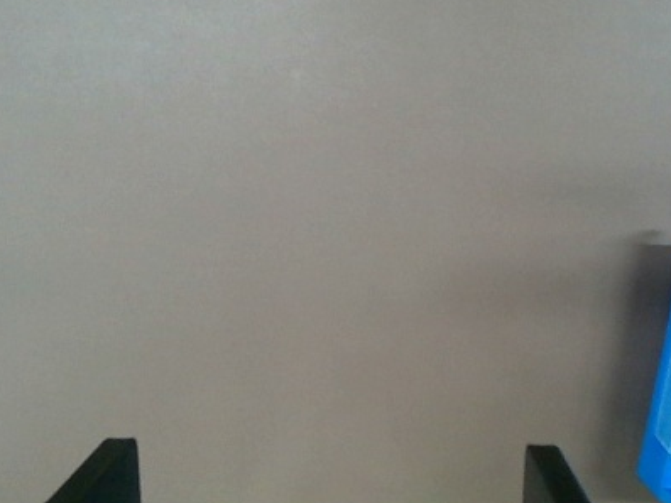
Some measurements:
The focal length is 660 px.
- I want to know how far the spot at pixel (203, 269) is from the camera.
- Approx. 25.3 inches.
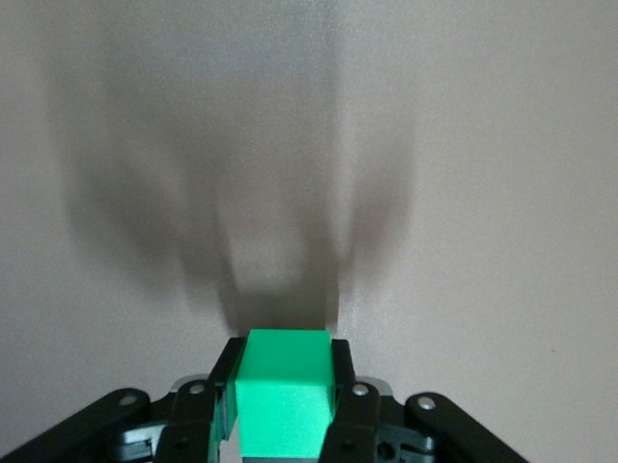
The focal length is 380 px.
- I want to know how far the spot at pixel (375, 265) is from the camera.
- Approx. 6.3 inches.
